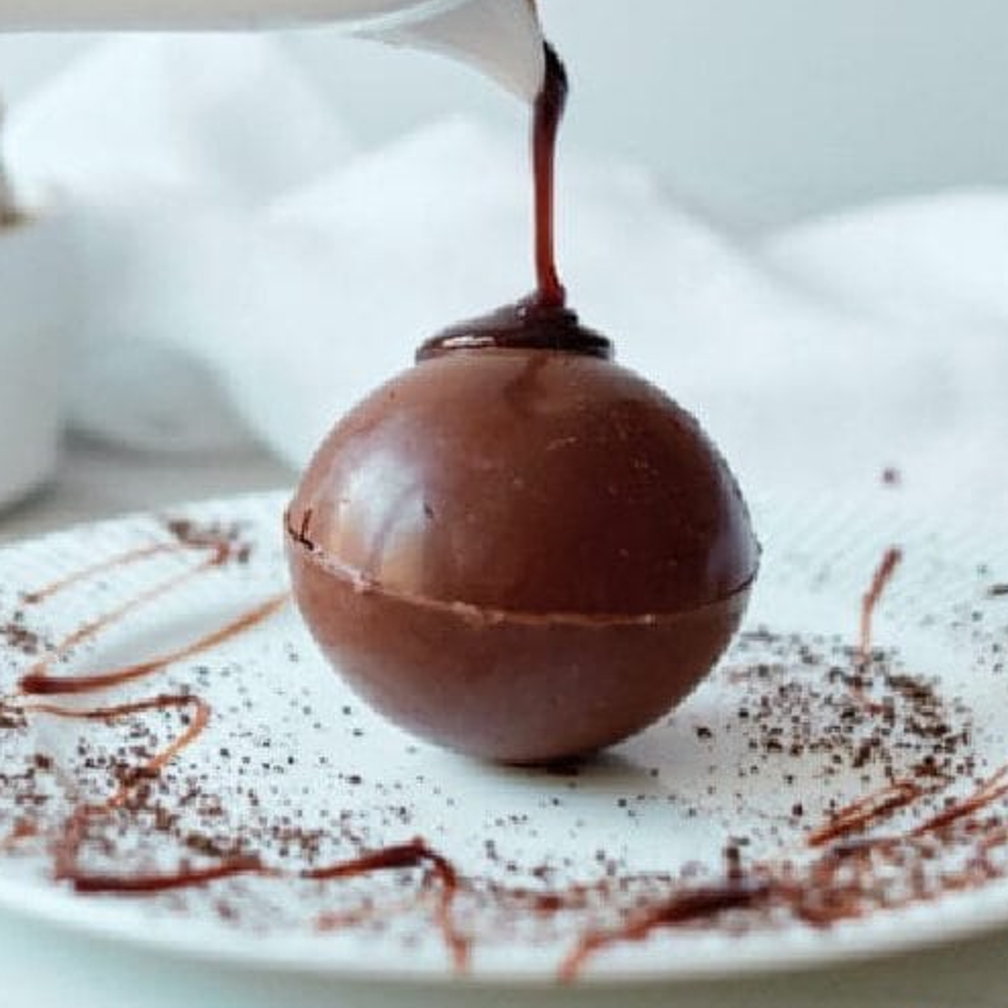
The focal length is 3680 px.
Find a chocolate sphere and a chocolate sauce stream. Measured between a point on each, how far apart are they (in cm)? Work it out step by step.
Chocolate sphere: pixel (519, 549), depth ≈ 52.8 cm
Chocolate sauce stream: pixel (549, 288), depth ≈ 56.9 cm
Gap in the image plane ≈ 3.6 cm
Depth gap = 56.9 − 52.8 = 4.1 cm
Total distance = √(gap in the image plane² + depth gap²) = √(3.6² + 4.1²) = 5.5 cm
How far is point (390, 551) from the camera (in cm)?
53.5
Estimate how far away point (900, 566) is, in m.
0.639
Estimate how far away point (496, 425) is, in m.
0.540
